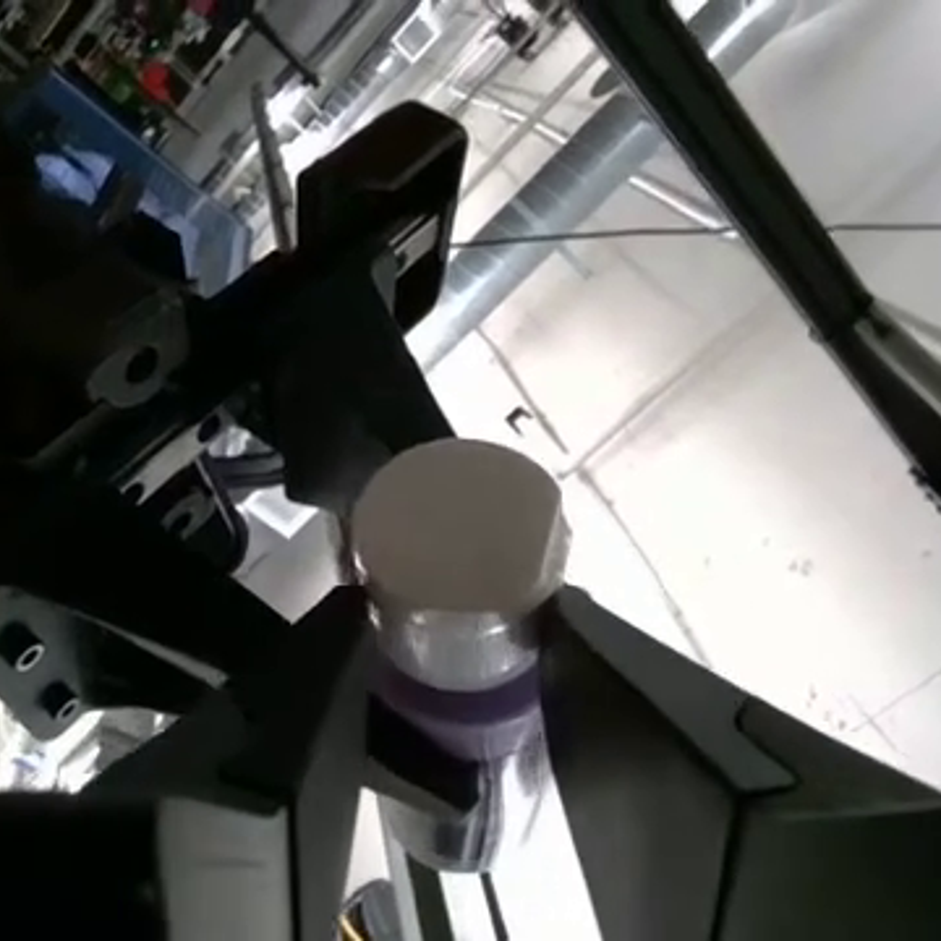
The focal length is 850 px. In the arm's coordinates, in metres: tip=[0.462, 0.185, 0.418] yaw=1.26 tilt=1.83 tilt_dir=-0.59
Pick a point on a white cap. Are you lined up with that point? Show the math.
White cap: at (458, 534)
Spot straight below the gripper: (457, 620)
Offset right in the picture ≈ 0.009 m
Offset up in the picture ≈ -0.002 m
Picture right, in the arm's axes = (cos(yaw), sin(yaw)) = (cos(1.26), sin(1.26)) = (0.306, 0.952)
Picture up, in the arm's axes = (-sin(yaw), cos(yaw)) = (-0.952, 0.306)
Move = offset right × picture right + offset up × picture up = 0.009 × (0.306, 0.952) + (-0.002) × (-0.952, 0.306) = (0.005, 0.008) m
Target = tip + move = (0.462, 0.185) + (0.005, 0.008) = (0.467, 0.193) m
Distance to move = √(0.005² + 0.008²) = 0.009 m
Lined up (within 0.02 m)? 0.009 < 0.02, so yes
